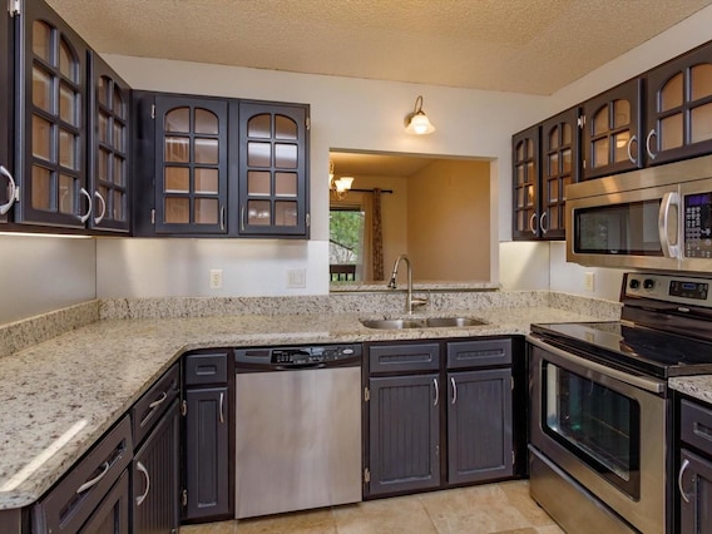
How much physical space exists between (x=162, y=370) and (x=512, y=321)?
173 cm

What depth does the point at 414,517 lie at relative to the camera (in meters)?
2.00

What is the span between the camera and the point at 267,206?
2264 mm

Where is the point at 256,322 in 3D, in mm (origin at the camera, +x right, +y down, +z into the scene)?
(-517, 291, 2276)

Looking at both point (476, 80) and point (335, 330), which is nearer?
point (335, 330)

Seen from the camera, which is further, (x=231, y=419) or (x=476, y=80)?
(x=476, y=80)

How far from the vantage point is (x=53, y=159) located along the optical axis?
1.42m

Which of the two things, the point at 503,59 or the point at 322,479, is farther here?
the point at 503,59

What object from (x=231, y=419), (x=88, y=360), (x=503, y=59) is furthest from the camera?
(x=503, y=59)

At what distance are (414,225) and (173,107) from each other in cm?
470

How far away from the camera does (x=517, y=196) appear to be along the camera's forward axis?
2.80m

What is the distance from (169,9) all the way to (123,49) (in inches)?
22.6

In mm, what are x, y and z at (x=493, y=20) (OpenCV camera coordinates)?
(645, -1156, 2019)

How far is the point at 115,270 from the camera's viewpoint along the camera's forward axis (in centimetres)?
247

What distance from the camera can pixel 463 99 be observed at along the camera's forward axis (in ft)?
9.36

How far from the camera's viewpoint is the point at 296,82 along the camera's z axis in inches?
104

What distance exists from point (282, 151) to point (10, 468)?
1.76 m

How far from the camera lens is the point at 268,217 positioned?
89.0 inches

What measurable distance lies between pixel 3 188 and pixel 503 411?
86.0 inches

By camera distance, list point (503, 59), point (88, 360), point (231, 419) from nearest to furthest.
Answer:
point (88, 360) < point (231, 419) < point (503, 59)

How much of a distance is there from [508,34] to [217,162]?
5.21 feet

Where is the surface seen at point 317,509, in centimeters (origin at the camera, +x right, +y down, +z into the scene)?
(-18, 116, 208)

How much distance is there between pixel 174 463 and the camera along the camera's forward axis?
5.79 ft
